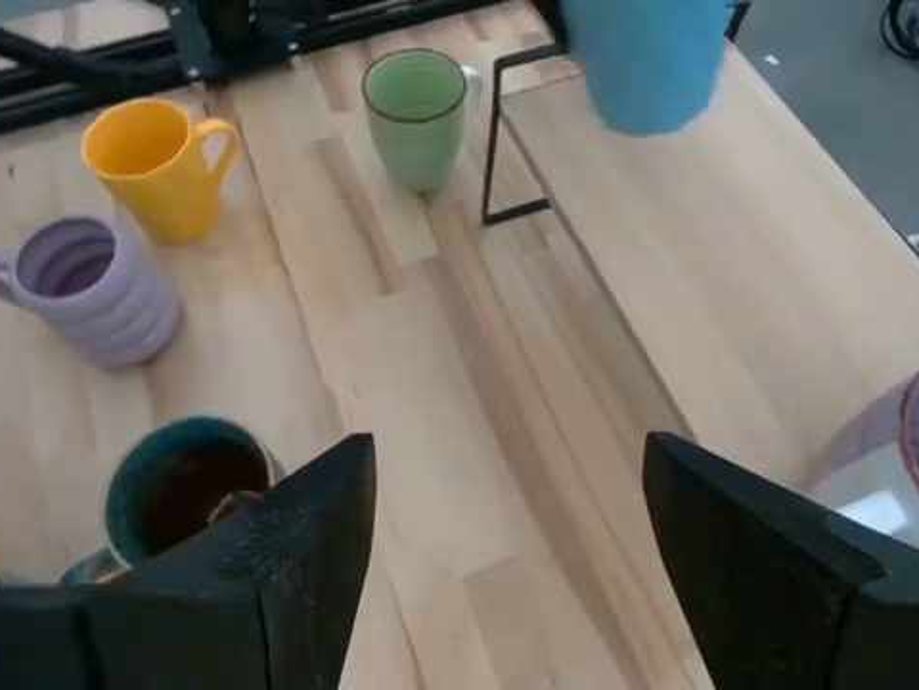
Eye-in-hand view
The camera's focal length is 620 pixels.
A gripper closing on the green mug at pixel 418,87 needs an opening of about 3.6 inches.
In this image, the depth of the dark mug at pixel 201,468 is roughly 16.6 inches.
The camera depth at the blue mug at pixel 644,41 is 12.4 inches.
From the viewpoint of this photo, the lilac mug at pixel 108,294 is 17.4 inches away.
